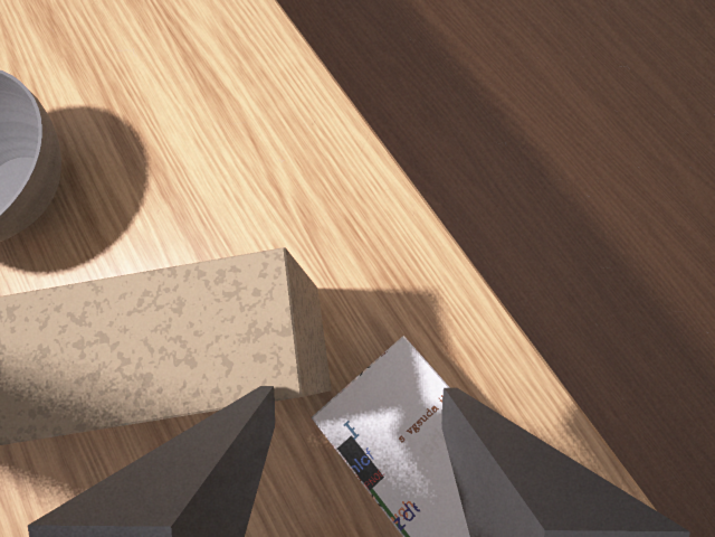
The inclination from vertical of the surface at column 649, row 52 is 90 deg.
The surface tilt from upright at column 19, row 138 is 45 deg.
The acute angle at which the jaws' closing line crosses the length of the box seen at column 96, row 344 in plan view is 9 deg.
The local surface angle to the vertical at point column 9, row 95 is 25 deg.
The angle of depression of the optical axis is 75 deg.
